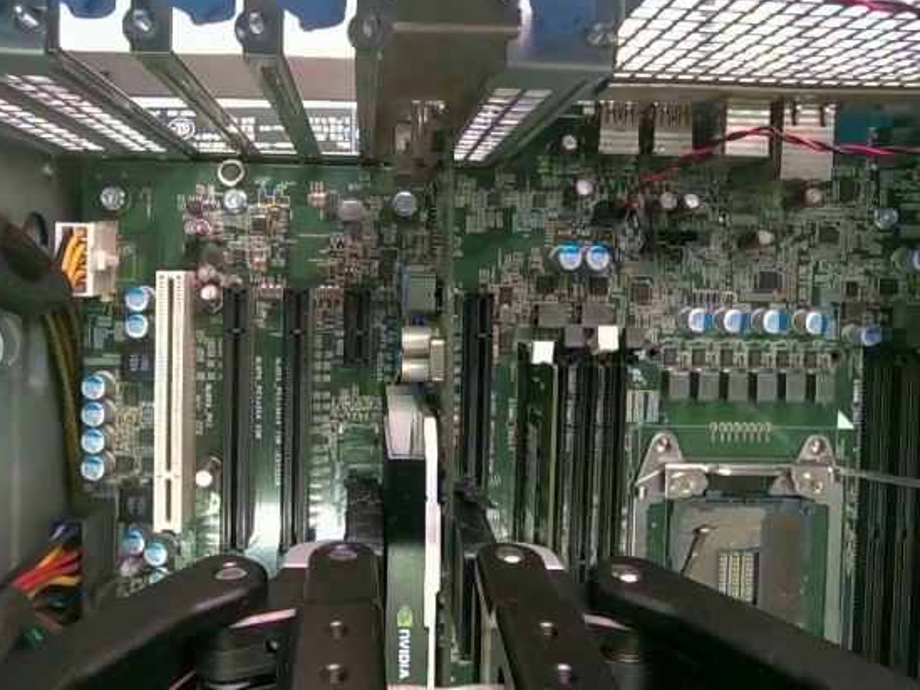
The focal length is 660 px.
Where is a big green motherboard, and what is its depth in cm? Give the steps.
Pixel: (664, 381)
Endpoints: (87, 360), (893, 410)
Apparent size = √((893 - 87)² + (410 - 360)²) = 808 px
Physical size ≈ 28.3 cm
Distance = focal length · physical size / apparent size = 660 · 28.3 / 808 = 23.1 cm
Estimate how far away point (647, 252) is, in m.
0.23
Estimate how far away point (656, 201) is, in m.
0.22
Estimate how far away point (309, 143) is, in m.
0.20
